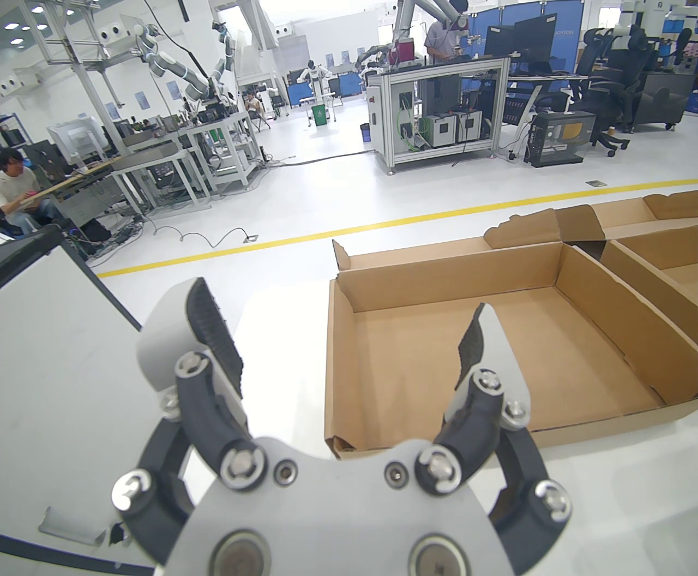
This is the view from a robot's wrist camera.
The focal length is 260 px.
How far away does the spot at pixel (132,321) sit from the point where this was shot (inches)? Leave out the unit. 20.1
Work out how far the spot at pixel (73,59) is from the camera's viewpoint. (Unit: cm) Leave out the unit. 256.0
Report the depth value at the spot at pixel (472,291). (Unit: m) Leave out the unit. 0.372
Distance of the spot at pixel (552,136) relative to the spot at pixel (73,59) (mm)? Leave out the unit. 5193
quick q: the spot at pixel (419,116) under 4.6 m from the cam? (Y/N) Y
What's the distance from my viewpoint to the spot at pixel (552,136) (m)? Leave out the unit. 2.319
